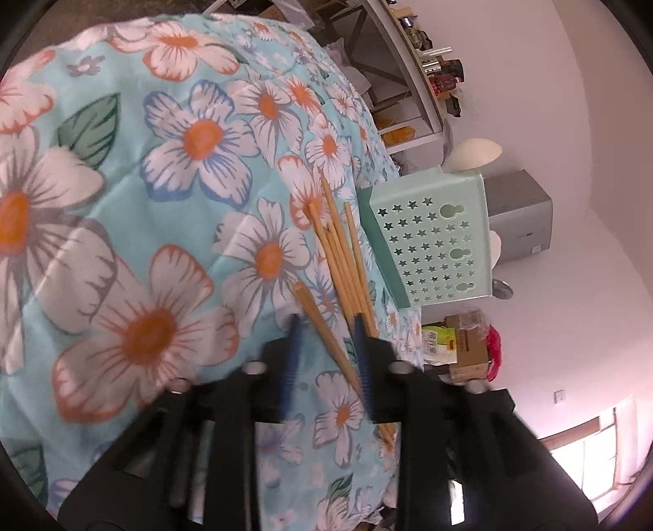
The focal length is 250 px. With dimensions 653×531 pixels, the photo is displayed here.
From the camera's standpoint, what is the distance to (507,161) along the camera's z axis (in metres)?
1.862

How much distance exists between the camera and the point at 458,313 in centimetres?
163.1

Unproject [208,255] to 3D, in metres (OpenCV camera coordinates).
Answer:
(-0.045, -0.002, 0.087)

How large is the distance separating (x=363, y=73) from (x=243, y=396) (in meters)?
2.042

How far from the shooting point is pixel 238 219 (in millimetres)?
103

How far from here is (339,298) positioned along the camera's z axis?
0.570ft

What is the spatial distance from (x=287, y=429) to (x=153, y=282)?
8.9 centimetres

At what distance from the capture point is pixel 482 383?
0.211 ft

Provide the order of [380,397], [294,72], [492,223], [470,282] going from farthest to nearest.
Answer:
[492,223], [470,282], [294,72], [380,397]

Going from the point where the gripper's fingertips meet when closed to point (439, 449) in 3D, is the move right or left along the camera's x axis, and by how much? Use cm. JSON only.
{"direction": "right", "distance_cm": 2.7}

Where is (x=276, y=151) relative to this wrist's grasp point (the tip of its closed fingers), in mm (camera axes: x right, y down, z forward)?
(-29, -97, 2)

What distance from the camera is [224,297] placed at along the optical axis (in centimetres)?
9.1

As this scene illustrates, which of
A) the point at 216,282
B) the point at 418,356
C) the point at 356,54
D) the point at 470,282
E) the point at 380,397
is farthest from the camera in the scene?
the point at 356,54

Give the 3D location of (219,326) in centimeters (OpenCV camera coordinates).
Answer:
(-4.0, 2.5, 8.5)

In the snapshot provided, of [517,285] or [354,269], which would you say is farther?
[517,285]

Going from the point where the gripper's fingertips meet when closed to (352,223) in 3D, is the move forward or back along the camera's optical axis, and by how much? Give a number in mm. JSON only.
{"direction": "forward", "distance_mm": 75}

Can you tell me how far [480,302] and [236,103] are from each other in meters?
2.354

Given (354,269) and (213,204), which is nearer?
(213,204)

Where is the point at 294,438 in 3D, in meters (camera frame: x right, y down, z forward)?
(-0.016, 0.088, 0.102)

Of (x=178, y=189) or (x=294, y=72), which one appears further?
(x=294, y=72)

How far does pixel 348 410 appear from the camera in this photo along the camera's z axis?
152 mm

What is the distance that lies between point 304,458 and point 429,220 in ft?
0.767

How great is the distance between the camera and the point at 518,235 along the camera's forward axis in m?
1.718

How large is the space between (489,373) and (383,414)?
183.2 centimetres

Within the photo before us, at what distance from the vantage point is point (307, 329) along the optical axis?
0.133m

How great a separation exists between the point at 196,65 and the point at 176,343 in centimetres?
12.1

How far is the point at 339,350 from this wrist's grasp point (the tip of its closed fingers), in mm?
33
